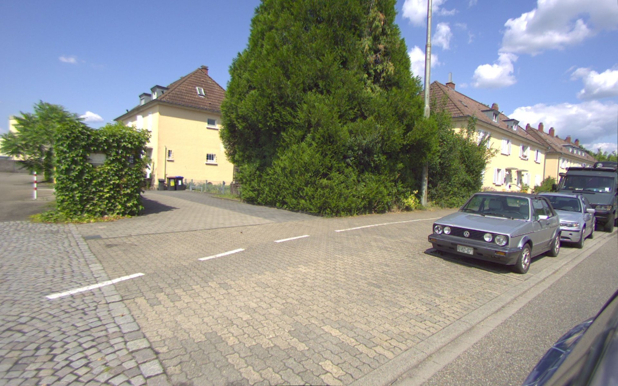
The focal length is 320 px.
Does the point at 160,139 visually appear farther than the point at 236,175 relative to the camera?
Yes

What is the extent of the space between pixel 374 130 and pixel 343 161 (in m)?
1.58

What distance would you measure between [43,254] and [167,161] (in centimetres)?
2038

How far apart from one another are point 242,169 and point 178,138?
1228 cm

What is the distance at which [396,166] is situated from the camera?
13.5 m

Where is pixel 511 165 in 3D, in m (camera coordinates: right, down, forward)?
(20.15, -2.21, 31.10)

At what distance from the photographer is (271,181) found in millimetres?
13190

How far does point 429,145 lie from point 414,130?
143 cm

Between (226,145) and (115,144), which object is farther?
(226,145)

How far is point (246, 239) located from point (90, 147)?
542 centimetres

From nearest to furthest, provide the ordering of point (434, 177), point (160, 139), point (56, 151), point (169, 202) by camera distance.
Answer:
point (56, 151)
point (169, 202)
point (434, 177)
point (160, 139)

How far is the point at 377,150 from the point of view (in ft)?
40.6

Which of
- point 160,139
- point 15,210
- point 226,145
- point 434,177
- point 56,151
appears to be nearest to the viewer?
point 56,151

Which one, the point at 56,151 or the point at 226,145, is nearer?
the point at 56,151

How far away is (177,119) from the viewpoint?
81.2 feet

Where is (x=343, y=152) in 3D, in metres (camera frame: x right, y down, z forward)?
(1.44, -1.30, 11.85)

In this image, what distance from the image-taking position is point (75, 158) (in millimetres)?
8589

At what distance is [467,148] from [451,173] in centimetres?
335

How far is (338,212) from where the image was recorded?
1152 centimetres

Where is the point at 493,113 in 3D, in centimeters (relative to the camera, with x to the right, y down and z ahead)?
(1794, -698, 3036)

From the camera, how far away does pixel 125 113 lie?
2946cm

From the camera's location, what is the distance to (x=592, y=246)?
8.78m

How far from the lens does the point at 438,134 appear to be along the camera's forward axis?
1538cm
